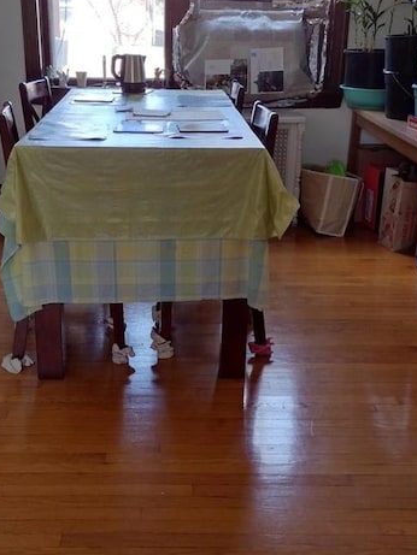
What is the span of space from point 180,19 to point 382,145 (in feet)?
4.91

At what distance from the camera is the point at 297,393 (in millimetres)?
2562

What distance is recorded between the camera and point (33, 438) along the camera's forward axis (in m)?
2.23

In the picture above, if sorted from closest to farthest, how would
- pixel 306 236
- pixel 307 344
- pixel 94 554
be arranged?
1. pixel 94 554
2. pixel 307 344
3. pixel 306 236

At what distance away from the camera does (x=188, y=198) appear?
2346mm

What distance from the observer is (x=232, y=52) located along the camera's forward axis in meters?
4.31

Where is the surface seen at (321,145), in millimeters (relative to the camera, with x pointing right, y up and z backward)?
(733, 864, -4666)

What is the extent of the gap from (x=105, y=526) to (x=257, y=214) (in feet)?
3.62

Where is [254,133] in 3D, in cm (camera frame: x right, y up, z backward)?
(17, 55, -270)

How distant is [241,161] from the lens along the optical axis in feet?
7.59

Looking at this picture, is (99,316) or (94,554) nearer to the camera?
(94,554)

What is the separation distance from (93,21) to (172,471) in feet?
10.6

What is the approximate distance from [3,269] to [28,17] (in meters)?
2.46

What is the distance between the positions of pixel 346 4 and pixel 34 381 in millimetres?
3036

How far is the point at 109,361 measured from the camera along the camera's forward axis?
2.74 meters

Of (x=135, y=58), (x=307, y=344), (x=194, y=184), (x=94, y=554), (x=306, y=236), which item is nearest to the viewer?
(x=94, y=554)

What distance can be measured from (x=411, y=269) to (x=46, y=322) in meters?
2.11

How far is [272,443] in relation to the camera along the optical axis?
226 centimetres

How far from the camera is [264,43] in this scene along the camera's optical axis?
434 cm

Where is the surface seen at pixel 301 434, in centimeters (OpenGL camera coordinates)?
(31, -52, -232)

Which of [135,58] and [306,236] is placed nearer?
[135,58]

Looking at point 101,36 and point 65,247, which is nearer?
point 65,247

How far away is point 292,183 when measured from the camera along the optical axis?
14.4 ft
